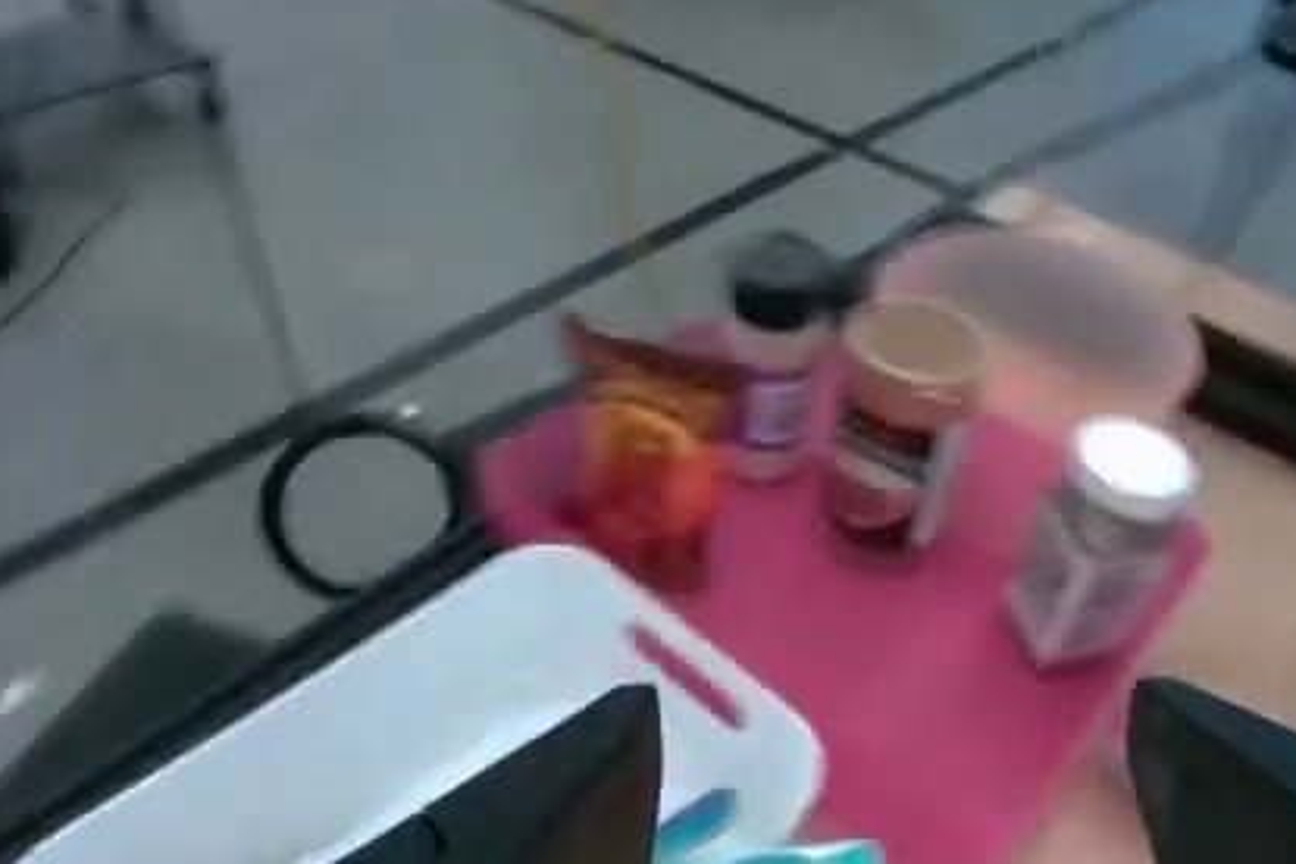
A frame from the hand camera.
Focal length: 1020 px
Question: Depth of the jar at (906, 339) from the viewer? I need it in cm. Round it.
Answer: 41 centimetres

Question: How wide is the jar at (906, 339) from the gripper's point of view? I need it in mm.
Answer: 52 millimetres

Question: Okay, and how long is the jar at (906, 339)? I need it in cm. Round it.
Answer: 11 centimetres

